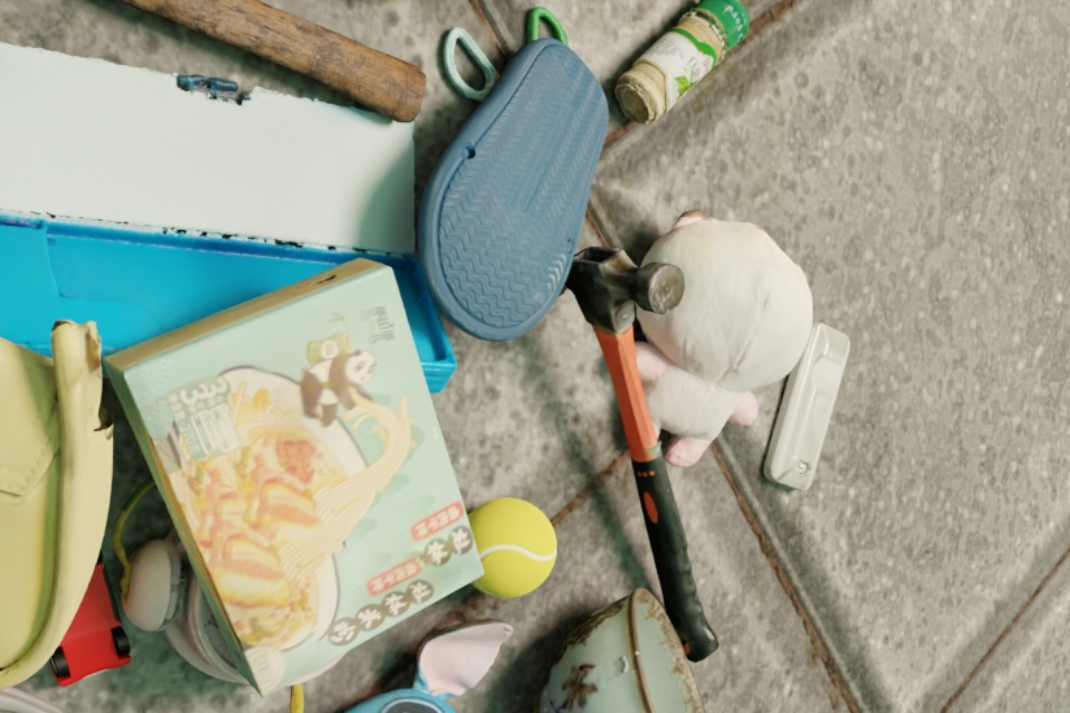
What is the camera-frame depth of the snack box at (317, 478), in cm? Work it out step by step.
Edge pixels: (234, 306), (364, 642)
Physical size across the view ~ 19.0 cm
Size in the image = sqrt((364 - 234)**2 + (642 - 306)**2) = 360 px
Focal length ~ 1190 px
Distance from the camera = focal length * physical size / size in the image = 1190 * 19.0 / 360 = 62.8 cm
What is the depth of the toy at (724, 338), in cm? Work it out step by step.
Edge pixels: (691, 210), (691, 465)
Physical size across the view ~ 18.2 cm
Size in the image = 465 - 210 = 255 px
Distance from the camera = focal length * physical size / size in the image = 1190 * 18.2 / 255 = 84.9 cm
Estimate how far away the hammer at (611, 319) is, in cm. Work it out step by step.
Edge pixels: (587, 247), (710, 656)
Physical size across the view ~ 29.5 cm
Size in the image = sqrt((710 - 587)**2 + (656 - 247)**2) = 427 px
Distance from the camera = focal length * physical size / size in the image = 1190 * 29.5 / 427 = 82.2 cm
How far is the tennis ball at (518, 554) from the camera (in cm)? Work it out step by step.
Edge pixels: (511, 497), (511, 598)
Physical size across the view ~ 6.6 cm
Size in the image = 598 - 497 = 101 px
Distance from the camera = focal length * physical size / size in the image = 1190 * 6.6 / 101 = 77.8 cm
